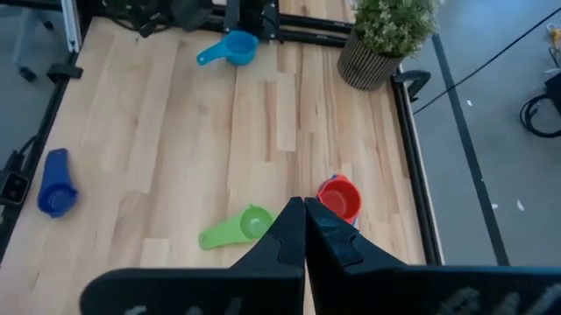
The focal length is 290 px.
Measured from the camera, the red cup seen at (340, 197) is 527 millimetres away.
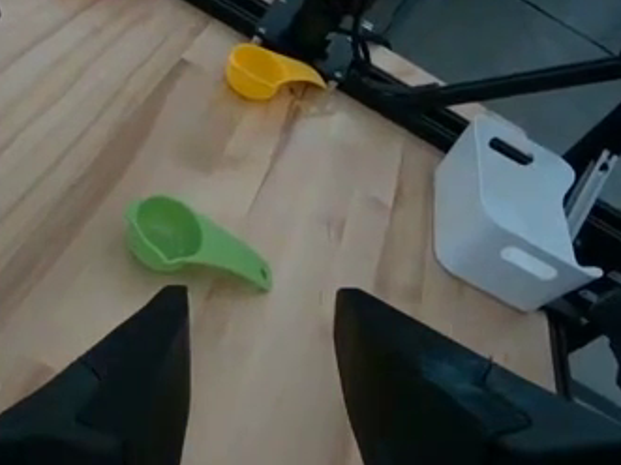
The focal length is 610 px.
Measured from the camera, the surface at (38, 314) is 387 millimetres away.
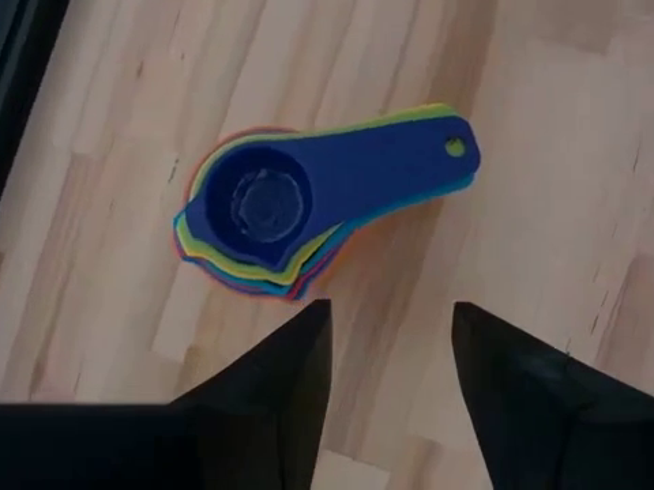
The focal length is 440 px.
Measured from the camera, the nested measuring cups seen at (311, 211) is 194 millimetres away.
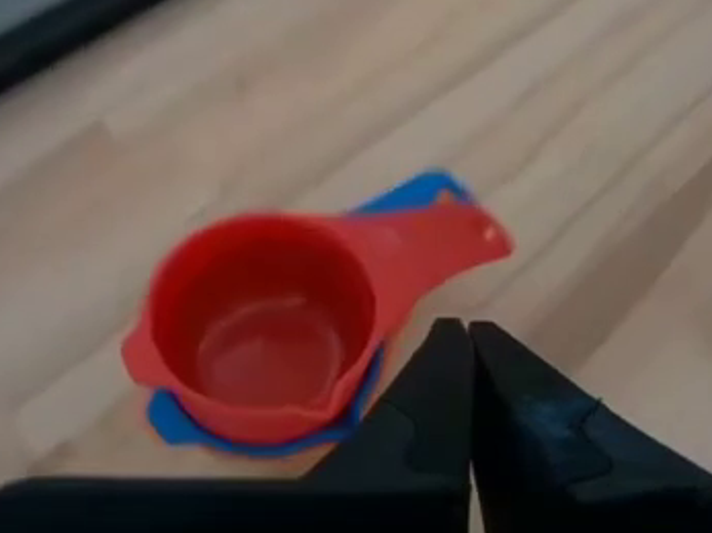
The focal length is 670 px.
Measured from the camera, the surface at (499, 52) is 344 millimetres away.
